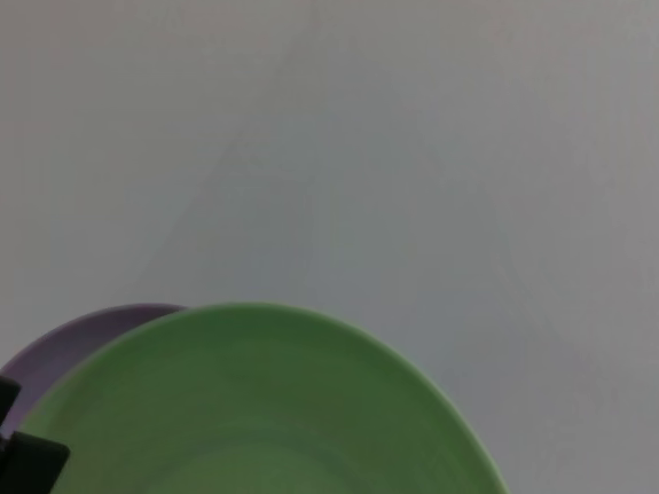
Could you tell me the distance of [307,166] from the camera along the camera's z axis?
63.6 centimetres

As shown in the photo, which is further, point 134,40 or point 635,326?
point 134,40

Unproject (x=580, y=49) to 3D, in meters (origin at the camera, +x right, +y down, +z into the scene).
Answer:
(0.224, -0.176, 0.619)

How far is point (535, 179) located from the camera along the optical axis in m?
0.594

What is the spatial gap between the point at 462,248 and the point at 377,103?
0.525 feet

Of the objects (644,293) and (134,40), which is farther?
(134,40)

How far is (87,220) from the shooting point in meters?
0.647

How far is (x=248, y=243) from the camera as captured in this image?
0.623 metres

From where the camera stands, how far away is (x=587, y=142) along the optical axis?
1.949 ft

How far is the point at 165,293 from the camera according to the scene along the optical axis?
620 millimetres

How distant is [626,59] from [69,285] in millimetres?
532

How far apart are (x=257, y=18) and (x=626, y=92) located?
1.151 ft

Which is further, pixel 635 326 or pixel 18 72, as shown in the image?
pixel 18 72

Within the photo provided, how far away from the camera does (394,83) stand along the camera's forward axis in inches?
25.44

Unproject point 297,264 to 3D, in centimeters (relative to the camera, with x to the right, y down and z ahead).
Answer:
(-2.8, 1.5, 61.0)

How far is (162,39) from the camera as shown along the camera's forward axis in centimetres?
69.1

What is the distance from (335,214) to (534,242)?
0.173m

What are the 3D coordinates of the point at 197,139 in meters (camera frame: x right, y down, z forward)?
(-0.124, -0.101, 0.660)

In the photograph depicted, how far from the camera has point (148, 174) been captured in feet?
2.147

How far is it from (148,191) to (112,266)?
7.5 cm

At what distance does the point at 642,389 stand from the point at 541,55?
0.302 meters
